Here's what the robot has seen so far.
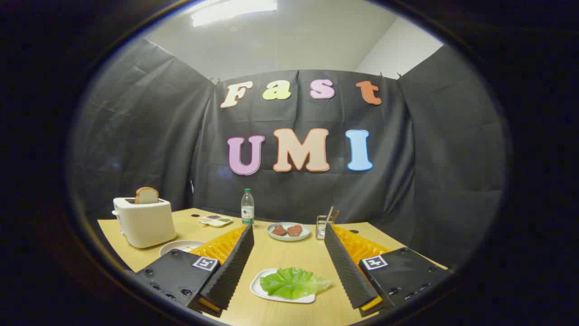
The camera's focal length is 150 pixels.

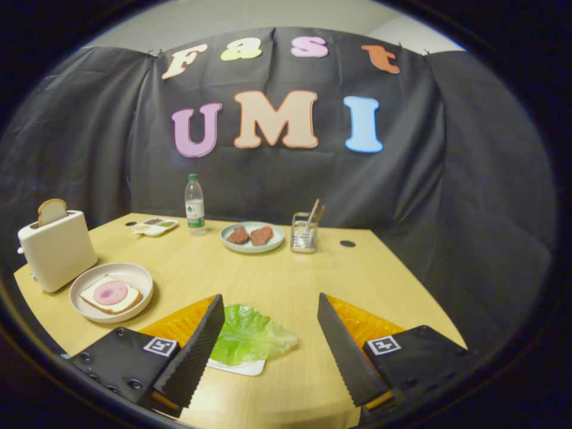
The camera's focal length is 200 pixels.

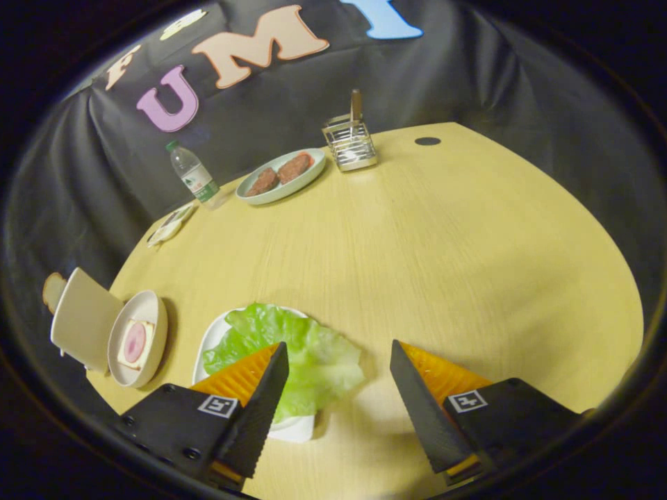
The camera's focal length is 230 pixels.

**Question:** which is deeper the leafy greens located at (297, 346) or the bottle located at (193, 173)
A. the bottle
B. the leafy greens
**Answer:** A

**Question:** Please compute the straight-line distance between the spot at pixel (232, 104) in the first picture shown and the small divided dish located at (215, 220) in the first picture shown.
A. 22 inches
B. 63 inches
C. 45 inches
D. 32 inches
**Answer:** C

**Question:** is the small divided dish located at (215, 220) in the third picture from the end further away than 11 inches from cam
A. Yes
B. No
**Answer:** A

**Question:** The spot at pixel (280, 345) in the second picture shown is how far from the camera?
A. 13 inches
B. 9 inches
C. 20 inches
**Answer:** B

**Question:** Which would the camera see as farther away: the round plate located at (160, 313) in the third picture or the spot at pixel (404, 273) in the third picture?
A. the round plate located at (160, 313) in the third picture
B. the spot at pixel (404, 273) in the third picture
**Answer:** A

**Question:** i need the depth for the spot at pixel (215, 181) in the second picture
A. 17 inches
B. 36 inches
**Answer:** B

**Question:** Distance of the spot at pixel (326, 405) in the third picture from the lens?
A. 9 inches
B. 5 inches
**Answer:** B

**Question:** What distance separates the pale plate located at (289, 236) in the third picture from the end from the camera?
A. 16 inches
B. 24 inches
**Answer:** B

